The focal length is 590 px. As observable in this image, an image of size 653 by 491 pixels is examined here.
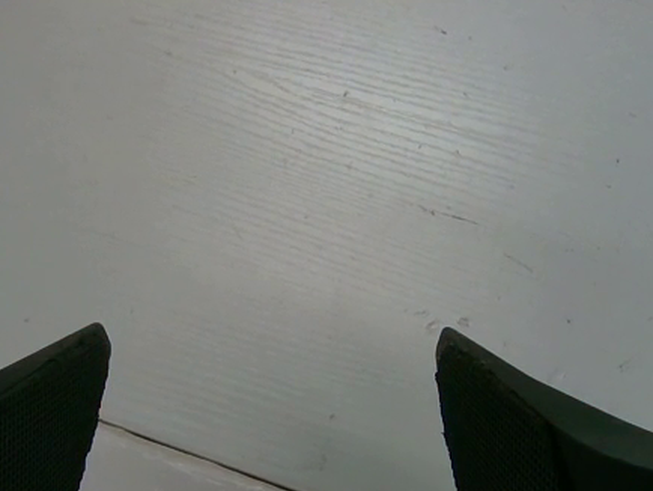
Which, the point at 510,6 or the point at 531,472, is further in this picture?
the point at 510,6

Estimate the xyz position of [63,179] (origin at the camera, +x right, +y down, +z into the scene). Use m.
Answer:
(-0.142, -0.035, 0.313)

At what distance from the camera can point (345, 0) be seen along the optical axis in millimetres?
317

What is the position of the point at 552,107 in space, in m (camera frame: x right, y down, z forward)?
(0.114, -0.069, 0.305)

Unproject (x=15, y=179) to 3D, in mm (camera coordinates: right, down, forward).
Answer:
(-170, -36, 314)

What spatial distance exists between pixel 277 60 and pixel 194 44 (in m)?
0.046

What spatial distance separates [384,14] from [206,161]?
0.396 feet

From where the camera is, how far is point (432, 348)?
295mm

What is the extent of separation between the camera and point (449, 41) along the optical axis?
0.312m

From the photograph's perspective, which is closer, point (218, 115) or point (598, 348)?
point (598, 348)

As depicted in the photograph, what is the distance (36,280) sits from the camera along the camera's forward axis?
30.7cm

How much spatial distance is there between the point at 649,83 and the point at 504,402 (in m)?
0.266

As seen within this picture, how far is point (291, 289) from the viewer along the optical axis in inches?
11.84

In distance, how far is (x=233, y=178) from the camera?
1.013ft

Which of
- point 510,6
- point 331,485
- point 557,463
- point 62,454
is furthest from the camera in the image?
point 510,6

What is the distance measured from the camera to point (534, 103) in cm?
30.6

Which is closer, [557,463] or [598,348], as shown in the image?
[557,463]

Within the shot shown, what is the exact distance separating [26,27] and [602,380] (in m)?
0.357

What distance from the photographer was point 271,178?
308mm

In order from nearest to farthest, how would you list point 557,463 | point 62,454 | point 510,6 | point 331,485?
point 557,463 < point 62,454 < point 331,485 < point 510,6

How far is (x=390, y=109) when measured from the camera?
309 millimetres

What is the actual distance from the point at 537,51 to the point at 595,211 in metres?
0.086

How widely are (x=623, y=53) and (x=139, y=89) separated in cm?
25.1
